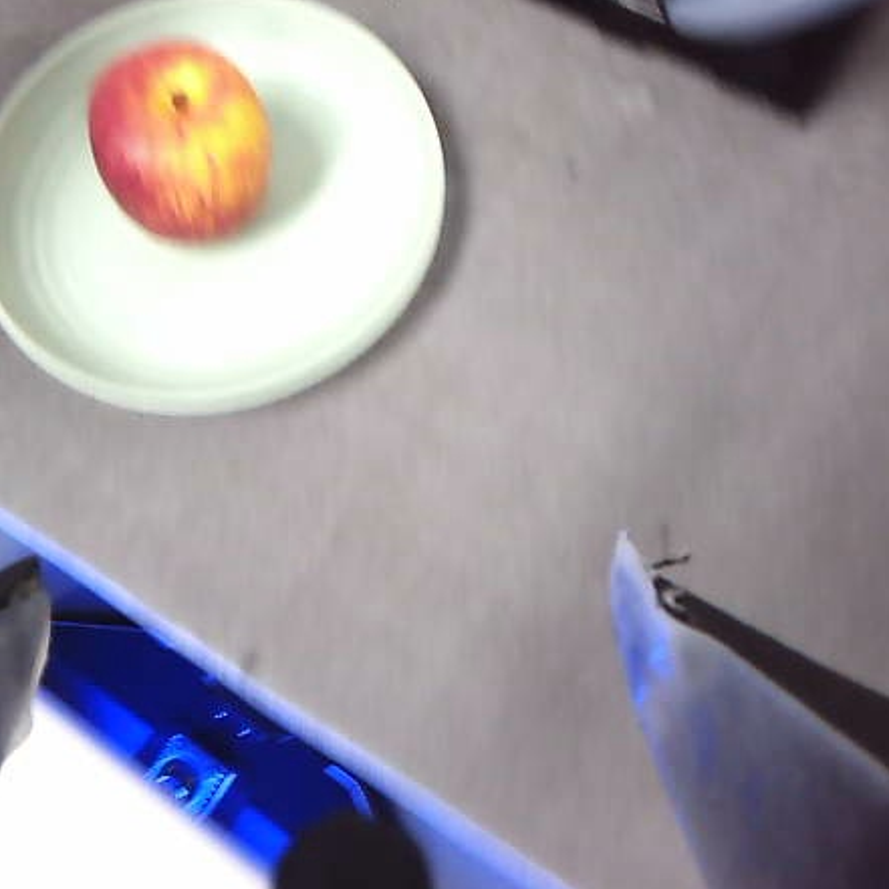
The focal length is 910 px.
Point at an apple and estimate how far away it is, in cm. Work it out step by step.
Position in the image: (180, 130)
Edge pixels: (156, 43), (205, 238)
Span in the image = sqrt((205 - 156)^2 + (238 - 43)^2) = 201 px
Real span ≈ 7.5 cm
Depth = focal length * real span / span in the image = 910 * 7.5 / 201 = 34.0 cm
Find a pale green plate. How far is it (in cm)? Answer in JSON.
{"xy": [152, 325], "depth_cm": 38.4}
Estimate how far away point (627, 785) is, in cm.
31.7
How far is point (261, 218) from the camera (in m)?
0.400
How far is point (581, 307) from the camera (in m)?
0.376
